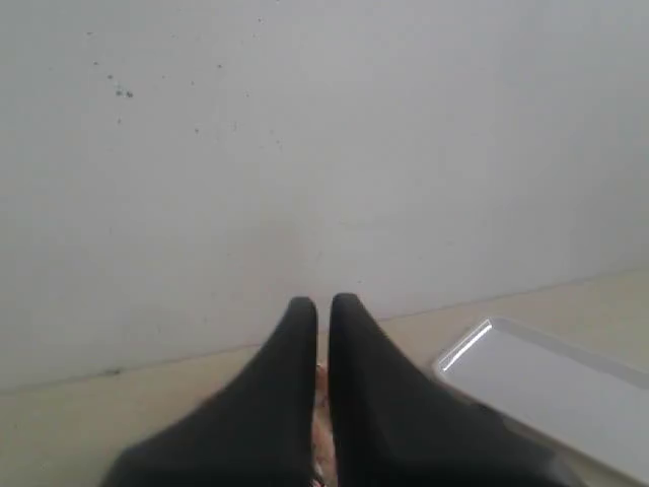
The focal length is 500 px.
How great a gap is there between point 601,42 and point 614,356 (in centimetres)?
41.0

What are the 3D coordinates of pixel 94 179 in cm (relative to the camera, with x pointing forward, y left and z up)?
(50.5, 22.9, 4.2)

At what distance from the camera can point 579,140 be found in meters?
0.716

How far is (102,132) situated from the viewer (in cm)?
49.1

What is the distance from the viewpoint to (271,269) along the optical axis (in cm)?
61.7

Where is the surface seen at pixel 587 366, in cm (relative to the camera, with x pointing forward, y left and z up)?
(63.3, -33.3, -18.3)

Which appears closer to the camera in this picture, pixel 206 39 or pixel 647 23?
pixel 206 39

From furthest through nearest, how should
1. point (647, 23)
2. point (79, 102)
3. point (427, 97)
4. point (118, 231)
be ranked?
point (647, 23)
point (427, 97)
point (118, 231)
point (79, 102)

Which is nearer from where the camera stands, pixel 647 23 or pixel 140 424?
pixel 140 424

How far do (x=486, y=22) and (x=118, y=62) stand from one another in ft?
1.352

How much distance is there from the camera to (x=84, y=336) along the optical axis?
565mm

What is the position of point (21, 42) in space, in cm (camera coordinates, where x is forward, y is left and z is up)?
(44.2, 26.3, 15.7)

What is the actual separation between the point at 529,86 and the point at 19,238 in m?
0.619

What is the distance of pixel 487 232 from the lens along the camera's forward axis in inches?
28.41

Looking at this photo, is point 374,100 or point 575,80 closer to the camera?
point 374,100

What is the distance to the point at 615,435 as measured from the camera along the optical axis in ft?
1.711

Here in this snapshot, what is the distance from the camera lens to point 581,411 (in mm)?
555

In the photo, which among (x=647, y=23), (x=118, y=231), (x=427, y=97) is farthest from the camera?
(x=647, y=23)

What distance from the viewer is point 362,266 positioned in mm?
665

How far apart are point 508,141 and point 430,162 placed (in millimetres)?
119

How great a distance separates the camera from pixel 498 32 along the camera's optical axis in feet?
1.985

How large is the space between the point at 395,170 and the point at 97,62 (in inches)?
13.81

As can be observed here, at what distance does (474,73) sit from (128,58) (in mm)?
395
